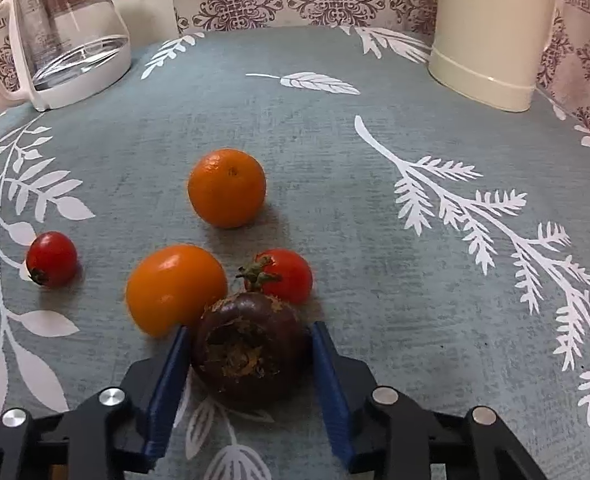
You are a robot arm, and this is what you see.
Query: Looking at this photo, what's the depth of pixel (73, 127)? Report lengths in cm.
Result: about 26.2 centimetres
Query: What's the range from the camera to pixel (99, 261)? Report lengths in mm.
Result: about 162 millimetres
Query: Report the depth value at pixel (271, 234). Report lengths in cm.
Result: about 17.2 centimetres
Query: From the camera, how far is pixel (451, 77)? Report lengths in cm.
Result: about 29.4 centimetres
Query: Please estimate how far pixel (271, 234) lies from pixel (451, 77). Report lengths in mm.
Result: about 267 millimetres
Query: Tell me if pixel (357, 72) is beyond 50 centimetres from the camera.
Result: no
